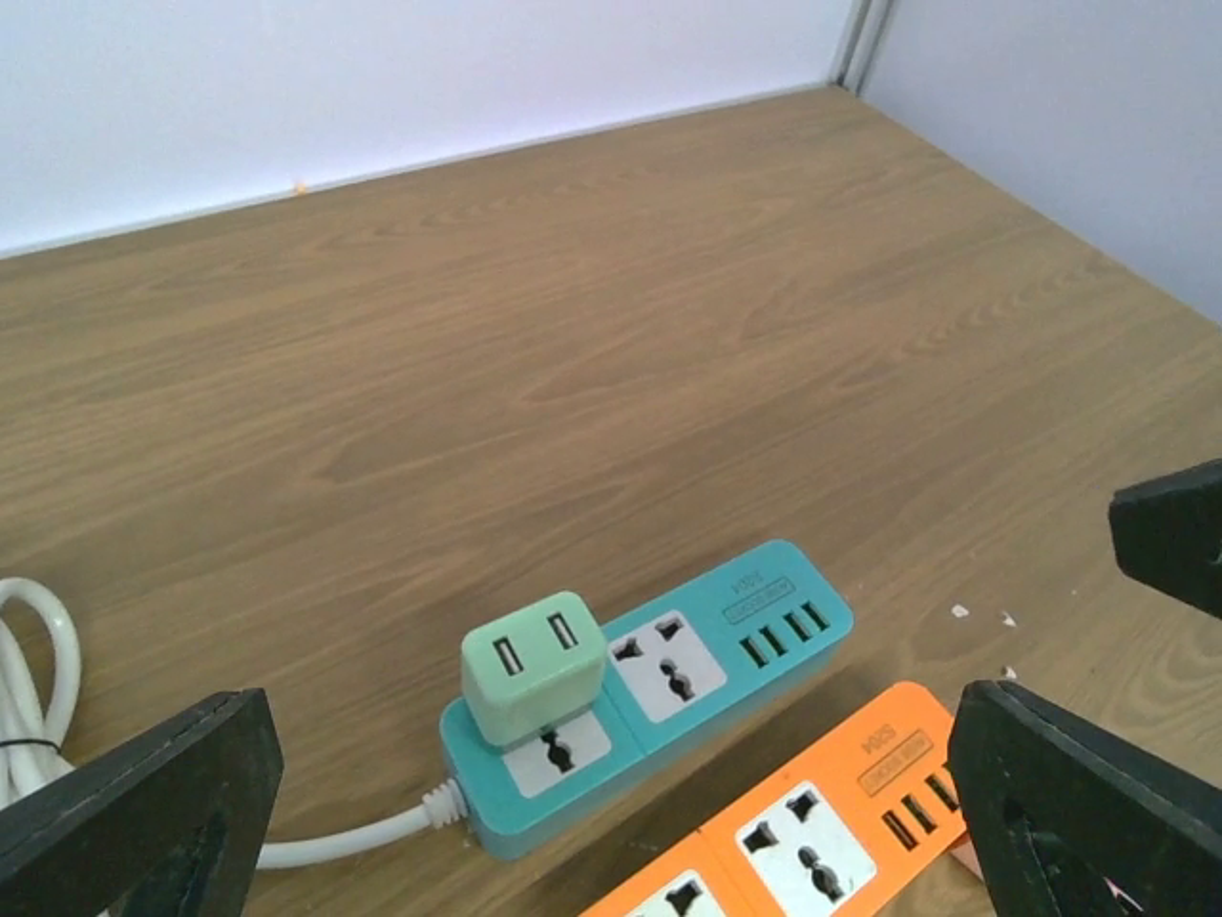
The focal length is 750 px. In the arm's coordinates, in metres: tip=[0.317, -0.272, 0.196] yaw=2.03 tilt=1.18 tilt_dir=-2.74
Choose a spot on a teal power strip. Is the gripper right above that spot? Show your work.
Teal power strip: at (697, 658)
Where the gripper would land: below the picture
Offset right in the picture ≈ 0.052 m
Offset up in the picture ≈ 0.091 m
Picture right, in the arm's axes = (cos(yaw), sin(yaw)) = (cos(2.03), sin(2.03)) = (-0.443, 0.896)
Picture up, in the arm's axes = (-sin(yaw), cos(yaw)) = (-0.896, -0.443)
Move = offset right × picture right + offset up × picture up = 0.052 × (-0.443, 0.896) + 0.091 × (-0.896, -0.443) = (-0.105, 0.006) m
Goal = tip + move = (0.317, -0.272) + (-0.105, 0.006) = (0.212, -0.266) m
Length of the move = √((-0.105)² + 0.006²) = 0.105 m
Lined up (within 0.02 m)? 0.105 ≥ 0.02, so no
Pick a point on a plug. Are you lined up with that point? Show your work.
Plug: at (531, 663)
Where the gripper would land: below the picture
Offset right in the picture ≈ -0.010 m
Offset up in the picture ≈ 0.064 m
Picture right, in the arm's axes = (cos(yaw), sin(yaw)) = (cos(2.03), sin(2.03)) = (-0.443, 0.896)
Picture up, in the arm's axes = (-sin(yaw), cos(yaw)) = (-0.896, -0.443)
Move = offset right × picture right + offset up × picture up = -0.010 × (-0.443, 0.896) + 0.064 × (-0.896, -0.443) = (-0.053, -0.037) m
Goal = tip + move = (0.317, -0.272) + (-0.053, -0.037) = (0.264, -0.309) m
Length of the move = √((-0.053)² + (-0.037)²) = 0.065 m
Lined up (within 0.02 m)? 0.065 ≥ 0.02, so no
